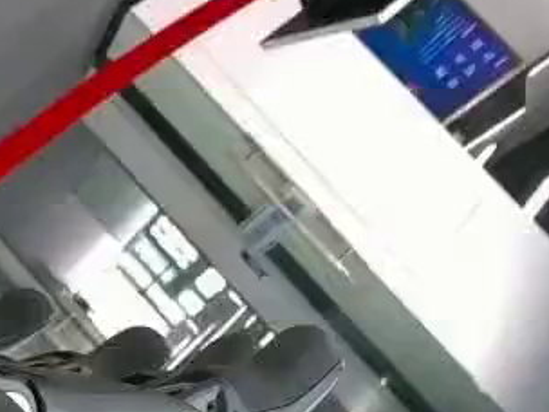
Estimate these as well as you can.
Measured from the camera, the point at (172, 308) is 3818mm away.
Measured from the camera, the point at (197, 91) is 3473mm away.
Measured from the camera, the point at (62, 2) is 2874mm away.
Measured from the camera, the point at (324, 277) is 3761mm away.
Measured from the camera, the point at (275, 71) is 3597mm away.
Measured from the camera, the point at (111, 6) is 3329mm away.
